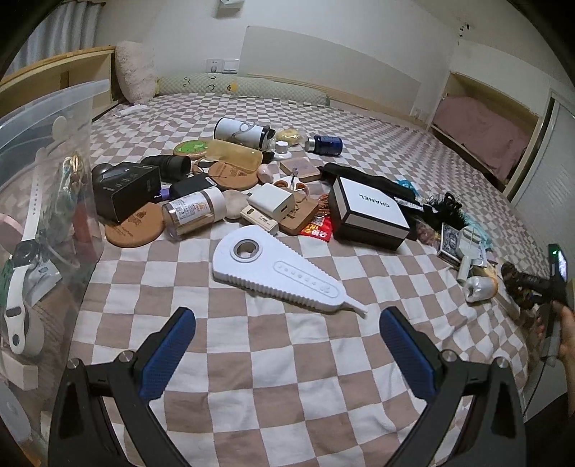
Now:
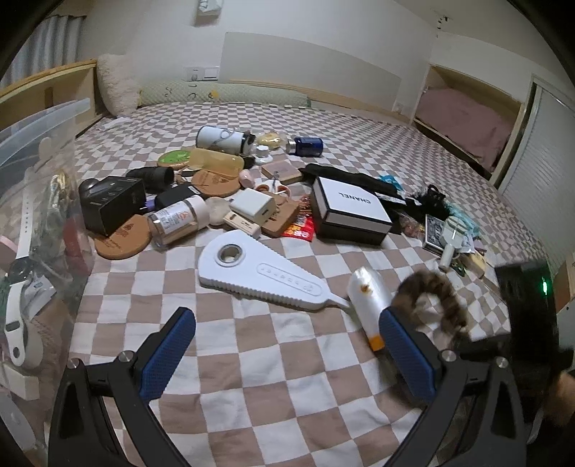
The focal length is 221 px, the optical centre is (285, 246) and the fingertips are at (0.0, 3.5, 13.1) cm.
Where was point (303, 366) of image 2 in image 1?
[316, 369]
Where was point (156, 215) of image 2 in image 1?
[171, 204]
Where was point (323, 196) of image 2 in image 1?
[344, 197]
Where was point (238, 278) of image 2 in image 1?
[254, 275]
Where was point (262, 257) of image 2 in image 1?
[280, 254]
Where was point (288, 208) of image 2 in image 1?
[307, 206]
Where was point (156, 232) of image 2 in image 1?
[171, 222]
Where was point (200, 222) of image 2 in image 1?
[216, 214]
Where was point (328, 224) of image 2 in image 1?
[347, 226]
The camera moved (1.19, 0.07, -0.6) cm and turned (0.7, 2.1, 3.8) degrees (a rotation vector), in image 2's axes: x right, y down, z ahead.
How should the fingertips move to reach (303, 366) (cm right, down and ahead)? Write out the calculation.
Same point in image 1: (316, 369)
Lens distortion: too large to triangulate
Depth by eye: about 18.5 cm
Right of the camera: about 1.7 cm
Down from the camera: about 11.3 cm
Offset = (right, down, depth) - fingertips = (1.7, 11.3, 18.5) - (0.0, 3.5, 13.1) = (1.7, 7.8, 5.4) cm
Is that point where the fingertips would close? no
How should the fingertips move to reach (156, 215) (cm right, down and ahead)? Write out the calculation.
Same point in image 1: (171, 204)
Lens distortion: too large to triangulate
Depth by eye: about 24.6 cm
Right of the camera: about -16.5 cm
Down from the camera: about -3.9 cm
Offset = (right, down, depth) - fingertips = (-16.5, -3.9, 24.6) - (0.0, 3.5, 13.1) = (-16.5, -7.4, 11.5) cm
Is that point where the fingertips would close? no
